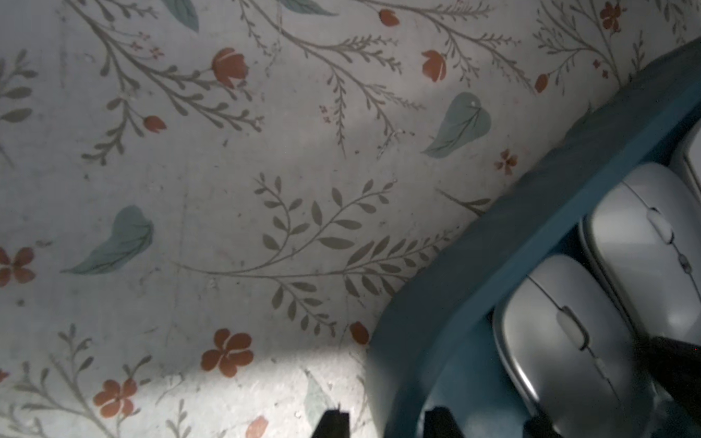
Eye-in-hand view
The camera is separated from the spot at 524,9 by 148 millimeters.
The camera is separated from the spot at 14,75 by 115 millimeters.
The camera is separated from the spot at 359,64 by 135 millimeters.
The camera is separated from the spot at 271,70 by 129 millimeters.
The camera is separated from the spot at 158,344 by 124 millimeters.
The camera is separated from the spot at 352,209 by 135 millimeters.
